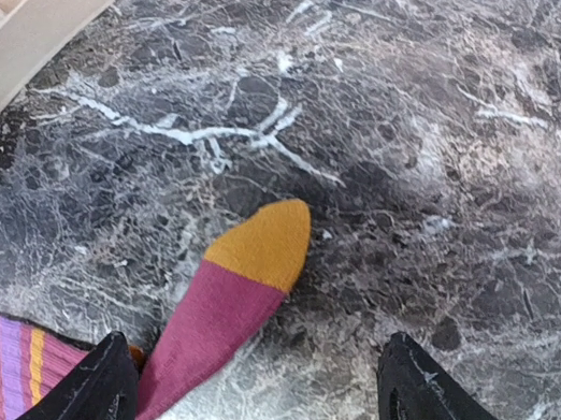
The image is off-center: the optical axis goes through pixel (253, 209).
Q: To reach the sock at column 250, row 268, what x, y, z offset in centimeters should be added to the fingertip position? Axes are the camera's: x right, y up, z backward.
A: -0.2, 0.7, -6.5
